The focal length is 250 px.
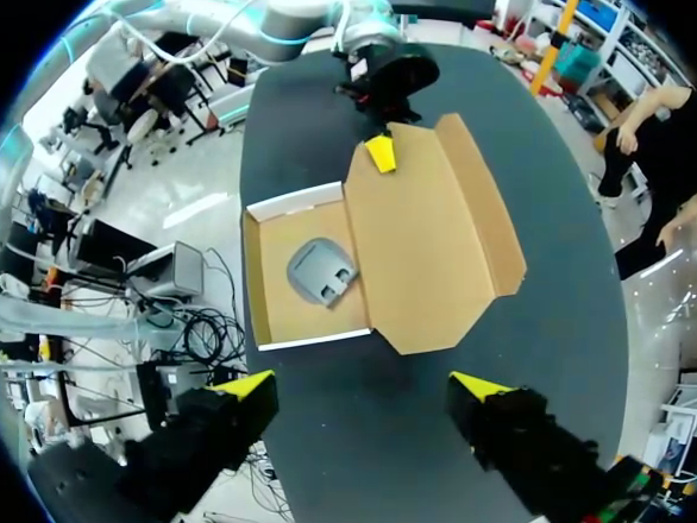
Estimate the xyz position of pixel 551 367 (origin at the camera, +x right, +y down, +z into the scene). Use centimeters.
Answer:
(30.9, 15.6, 25.9)

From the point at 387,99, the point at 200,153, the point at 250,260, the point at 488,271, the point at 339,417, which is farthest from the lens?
the point at 200,153

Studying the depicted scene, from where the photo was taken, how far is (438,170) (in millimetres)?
274

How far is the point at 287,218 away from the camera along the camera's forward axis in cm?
36.7

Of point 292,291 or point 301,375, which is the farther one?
point 292,291

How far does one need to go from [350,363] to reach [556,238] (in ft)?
1.278

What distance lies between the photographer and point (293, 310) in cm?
32.8

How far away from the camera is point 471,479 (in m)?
0.228

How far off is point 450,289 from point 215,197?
1.486m

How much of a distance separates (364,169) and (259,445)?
50.44 inches

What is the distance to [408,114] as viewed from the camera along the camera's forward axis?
28.4cm

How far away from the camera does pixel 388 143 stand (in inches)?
10.36

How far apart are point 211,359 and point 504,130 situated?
1321mm

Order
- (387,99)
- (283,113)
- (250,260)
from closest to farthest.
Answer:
(387,99), (250,260), (283,113)

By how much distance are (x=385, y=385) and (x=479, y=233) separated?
0.718 feet

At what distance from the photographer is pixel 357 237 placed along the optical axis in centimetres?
30.0

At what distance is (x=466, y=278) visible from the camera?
0.795 feet

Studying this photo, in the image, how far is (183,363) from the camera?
90.2cm

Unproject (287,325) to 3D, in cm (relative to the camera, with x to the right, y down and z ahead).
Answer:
(-8.4, 8.5, 32.4)

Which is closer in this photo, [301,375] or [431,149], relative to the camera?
[431,149]

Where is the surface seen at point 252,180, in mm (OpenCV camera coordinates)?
(-169, -146, 401)

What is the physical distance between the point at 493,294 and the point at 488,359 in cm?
11.6

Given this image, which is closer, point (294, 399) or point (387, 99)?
point (387, 99)
